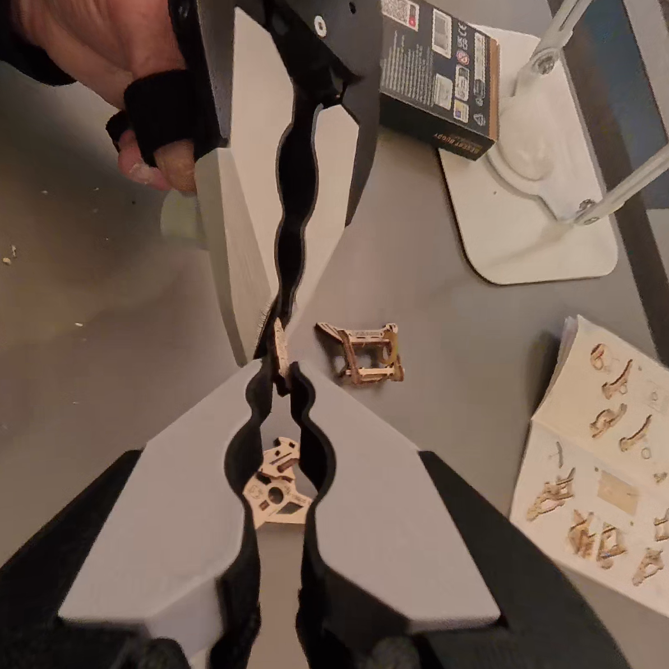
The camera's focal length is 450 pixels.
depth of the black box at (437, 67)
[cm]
It's about 36.3 cm away.
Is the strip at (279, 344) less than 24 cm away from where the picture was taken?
yes
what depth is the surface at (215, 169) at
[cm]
13.8 cm or so.
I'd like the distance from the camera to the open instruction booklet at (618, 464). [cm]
36.3 cm, roughly.
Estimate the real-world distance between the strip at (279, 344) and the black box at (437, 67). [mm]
Close to 296 mm.
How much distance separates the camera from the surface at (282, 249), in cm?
16.8 cm from the camera.
